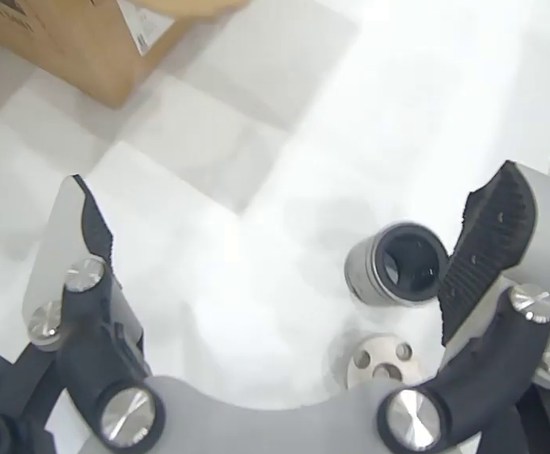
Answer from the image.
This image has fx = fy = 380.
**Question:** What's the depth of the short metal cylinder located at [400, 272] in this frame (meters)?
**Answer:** 0.254 m

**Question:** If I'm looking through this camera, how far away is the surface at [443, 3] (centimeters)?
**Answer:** 36.2 cm

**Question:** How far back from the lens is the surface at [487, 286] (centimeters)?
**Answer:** 8.0 cm

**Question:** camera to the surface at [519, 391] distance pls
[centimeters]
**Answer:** 6.9 cm

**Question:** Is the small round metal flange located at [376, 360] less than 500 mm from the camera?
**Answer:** yes

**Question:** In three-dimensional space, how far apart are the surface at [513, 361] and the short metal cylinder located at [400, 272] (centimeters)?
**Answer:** 19.0 cm

